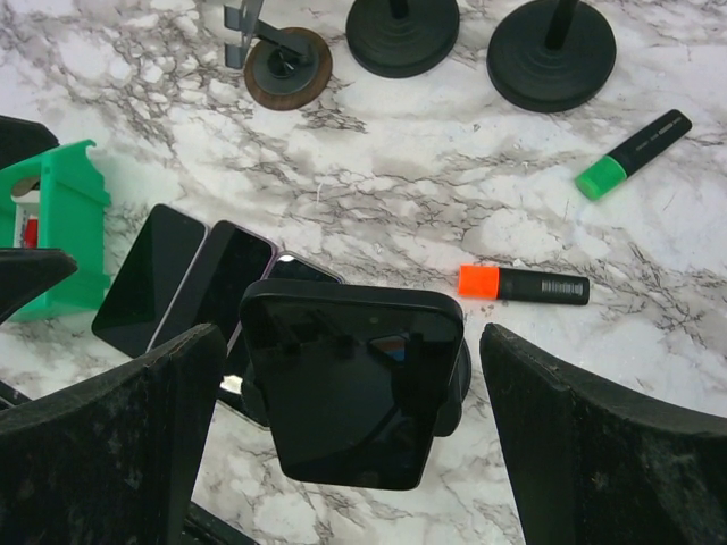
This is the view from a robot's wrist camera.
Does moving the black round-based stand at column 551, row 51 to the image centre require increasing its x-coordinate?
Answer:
no
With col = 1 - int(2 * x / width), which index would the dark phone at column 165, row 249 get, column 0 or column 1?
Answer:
column 1
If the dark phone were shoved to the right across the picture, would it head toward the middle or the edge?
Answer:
the middle
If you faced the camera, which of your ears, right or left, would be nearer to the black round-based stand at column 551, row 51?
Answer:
left
